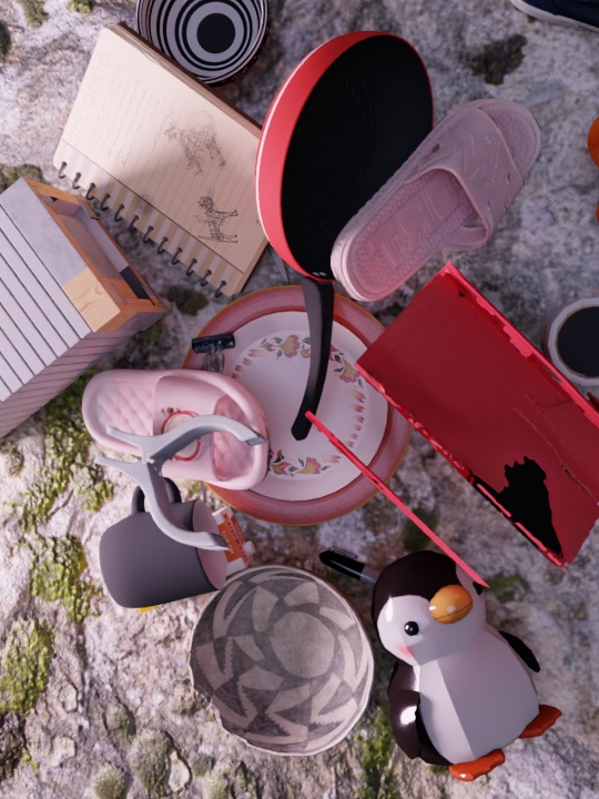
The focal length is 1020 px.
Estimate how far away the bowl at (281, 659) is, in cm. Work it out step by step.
Opposite edges: (283, 565), (283, 755)
Real size ≈ 18.0 cm
Size in the image = 755 - 565 = 190 px
Depth = focal length * real size / size in the image = 1020 * 18.0 / 190 = 96.6 cm
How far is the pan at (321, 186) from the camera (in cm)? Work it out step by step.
Opposite edges: (432, 89), (292, 436)
Real size ≈ 32.6 cm
Size in the image = sqrt((432 - 292)^2 + (436 - 89)^2) = 374 px
Depth = focal length * real size / size in the image = 1020 * 32.6 / 374 = 88.9 cm
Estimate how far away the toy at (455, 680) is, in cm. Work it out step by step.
Opposite edges: (374, 582), (504, 760)
Real size ≈ 20.1 cm
Size in the image = sqrt((504 - 374)^2 + (760 - 582)^2) = 220 px
Depth = focal length * real size / size in the image = 1020 * 20.1 / 220 = 93.2 cm
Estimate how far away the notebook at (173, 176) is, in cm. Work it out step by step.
Opposite edges: (73, 100), (267, 245)
Real size ≈ 22.4 cm
Size in the image = sqrt((267 - 73)^2 + (245 - 100)^2) = 242 px
Depth = focal length * real size / size in the image = 1020 * 22.4 / 242 = 94.4 cm
